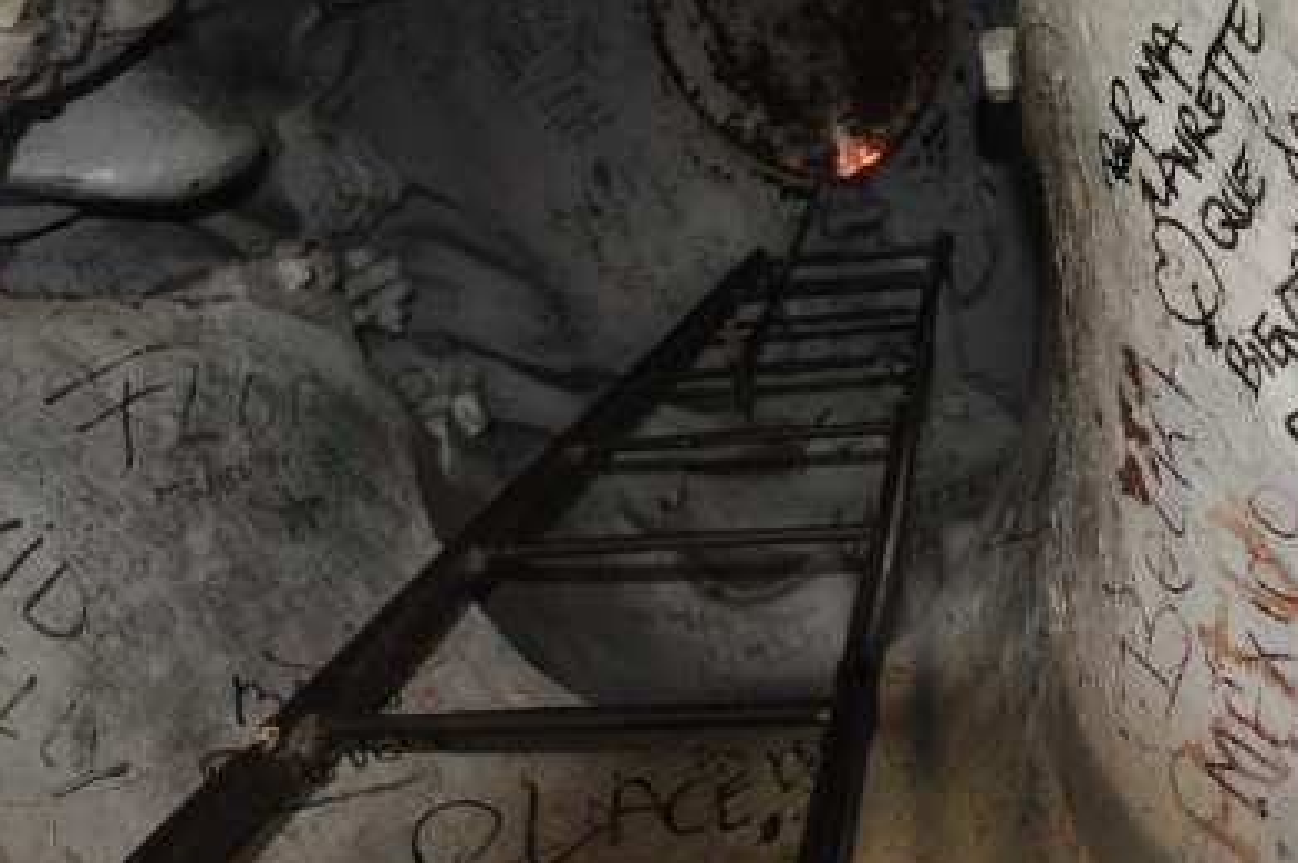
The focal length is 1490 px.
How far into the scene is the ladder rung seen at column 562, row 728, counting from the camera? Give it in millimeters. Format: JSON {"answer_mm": 1137}
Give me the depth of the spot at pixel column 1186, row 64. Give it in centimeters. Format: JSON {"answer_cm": 88.3}
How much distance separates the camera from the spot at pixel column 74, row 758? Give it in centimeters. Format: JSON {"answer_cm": 129.4}
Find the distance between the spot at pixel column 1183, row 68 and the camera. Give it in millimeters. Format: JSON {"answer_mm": 885}
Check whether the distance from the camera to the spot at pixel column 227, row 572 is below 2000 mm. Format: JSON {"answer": true}
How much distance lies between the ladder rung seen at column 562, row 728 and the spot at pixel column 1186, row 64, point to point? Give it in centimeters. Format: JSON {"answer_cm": 68.3}
